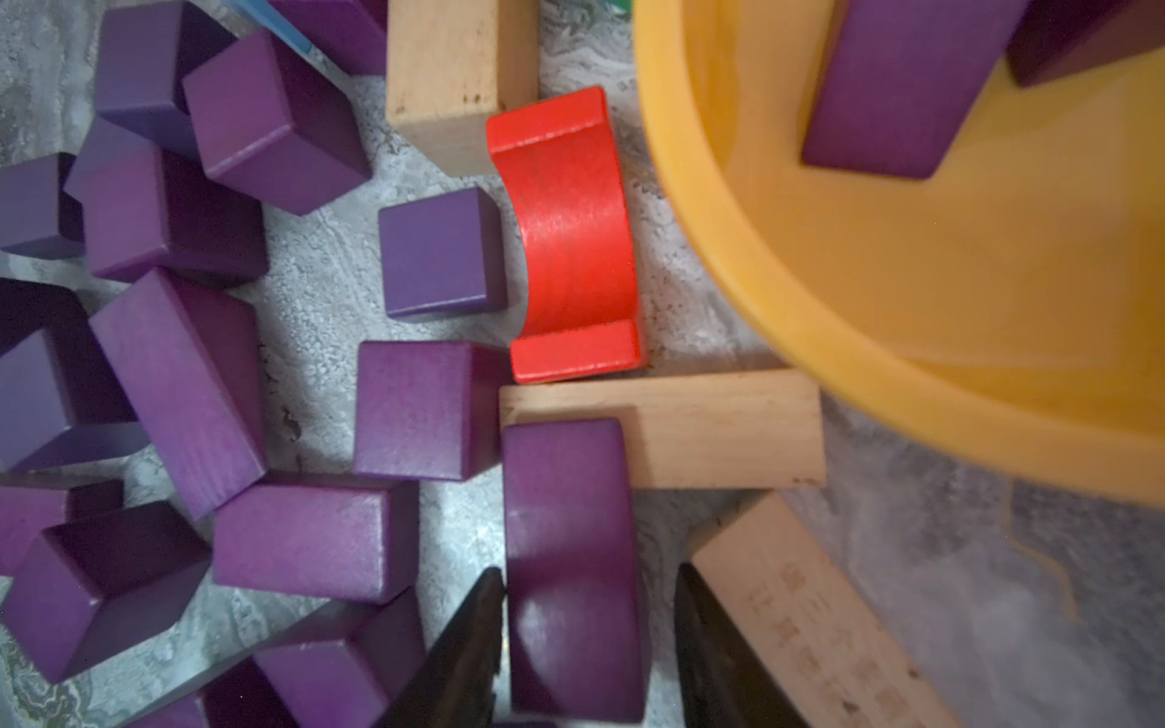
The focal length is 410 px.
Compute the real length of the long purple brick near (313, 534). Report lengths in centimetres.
It's about 6.0cm long.
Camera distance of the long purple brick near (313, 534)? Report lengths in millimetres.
Roughly 113mm from the viewpoint.
